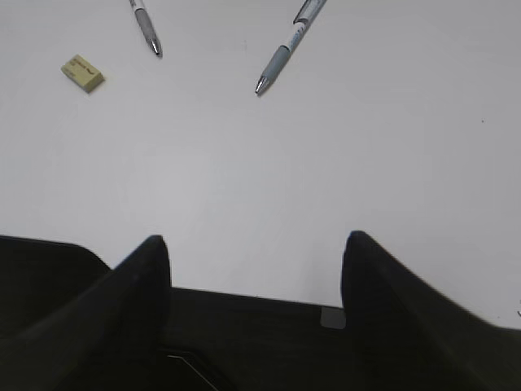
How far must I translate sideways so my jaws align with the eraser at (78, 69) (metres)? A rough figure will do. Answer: It's 0.16 metres left.
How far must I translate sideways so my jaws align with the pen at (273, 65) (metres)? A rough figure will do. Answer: It's 0.02 metres right.
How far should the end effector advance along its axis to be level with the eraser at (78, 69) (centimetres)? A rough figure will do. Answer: Estimated 28 centimetres.
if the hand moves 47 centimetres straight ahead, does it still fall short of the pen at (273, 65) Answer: No
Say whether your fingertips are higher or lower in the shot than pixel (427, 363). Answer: The fingertips are higher in the shot.
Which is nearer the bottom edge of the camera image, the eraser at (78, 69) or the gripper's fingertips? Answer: The gripper's fingertips are closer to the bottom edge than the eraser at (78, 69).
